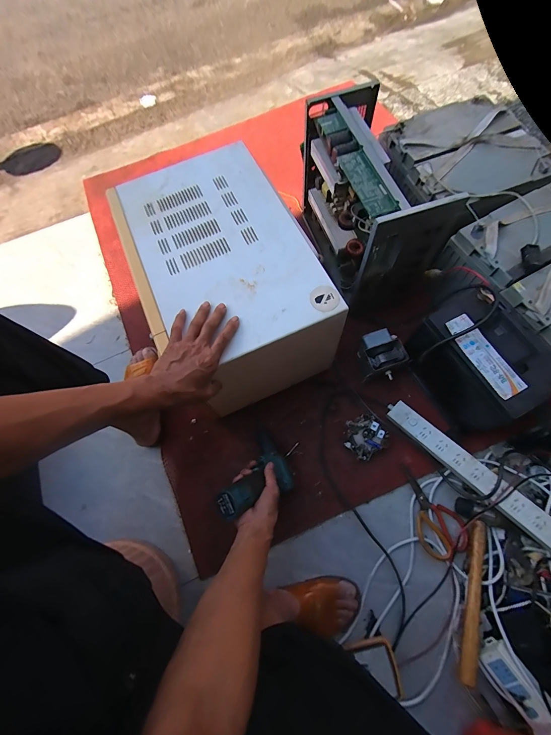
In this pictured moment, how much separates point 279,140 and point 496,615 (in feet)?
4.922

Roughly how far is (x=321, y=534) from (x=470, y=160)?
3.142 ft

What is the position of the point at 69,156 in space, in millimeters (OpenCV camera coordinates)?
(-874, -896, 1300)

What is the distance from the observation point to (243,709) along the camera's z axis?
11.94 inches

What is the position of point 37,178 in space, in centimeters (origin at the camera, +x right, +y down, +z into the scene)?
(-97.5, -77.3, 125.1)

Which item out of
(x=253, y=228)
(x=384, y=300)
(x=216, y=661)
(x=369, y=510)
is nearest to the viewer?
(x=216, y=661)

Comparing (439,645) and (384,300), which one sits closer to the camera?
(439,645)

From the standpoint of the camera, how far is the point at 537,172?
0.722m

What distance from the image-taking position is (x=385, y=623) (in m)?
0.620

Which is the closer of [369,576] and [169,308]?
[169,308]

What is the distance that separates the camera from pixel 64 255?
1.016 metres

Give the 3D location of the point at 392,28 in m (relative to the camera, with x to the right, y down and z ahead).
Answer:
(0.548, -1.581, 1.430)

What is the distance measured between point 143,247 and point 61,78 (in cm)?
155.1

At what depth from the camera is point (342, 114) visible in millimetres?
690

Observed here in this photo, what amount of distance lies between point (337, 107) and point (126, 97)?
126.3 cm

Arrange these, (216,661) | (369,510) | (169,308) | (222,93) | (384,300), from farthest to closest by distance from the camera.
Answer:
1. (222,93)
2. (384,300)
3. (369,510)
4. (169,308)
5. (216,661)

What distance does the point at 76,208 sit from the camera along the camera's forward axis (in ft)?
3.635

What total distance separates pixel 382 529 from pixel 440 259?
2.126ft

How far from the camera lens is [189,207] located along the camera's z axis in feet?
2.115

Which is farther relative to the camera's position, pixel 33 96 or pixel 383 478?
pixel 33 96

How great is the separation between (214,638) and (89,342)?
82.1 centimetres

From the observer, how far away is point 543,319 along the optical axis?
60.2 cm

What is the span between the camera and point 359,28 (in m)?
1.430
